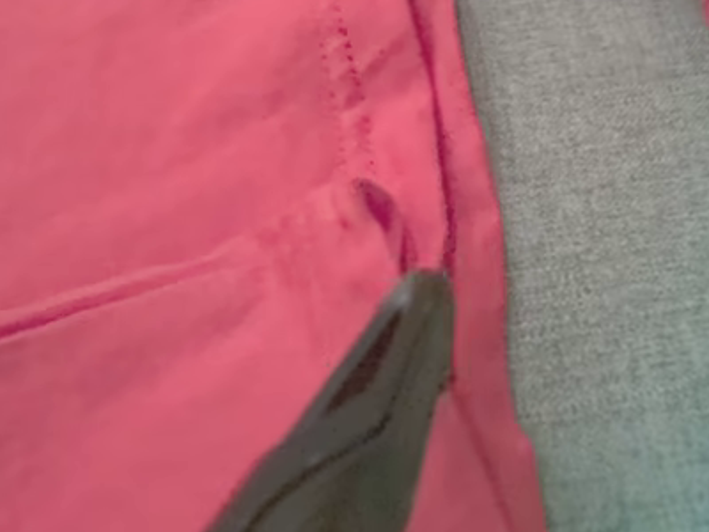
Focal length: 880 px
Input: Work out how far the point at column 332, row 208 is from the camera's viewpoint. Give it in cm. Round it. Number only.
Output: 14
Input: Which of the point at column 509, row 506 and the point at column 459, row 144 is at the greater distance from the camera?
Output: point at column 459, row 144
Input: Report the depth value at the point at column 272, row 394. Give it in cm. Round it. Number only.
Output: 13
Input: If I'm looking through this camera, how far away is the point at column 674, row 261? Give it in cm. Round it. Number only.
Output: 13
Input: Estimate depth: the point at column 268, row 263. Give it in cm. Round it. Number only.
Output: 14
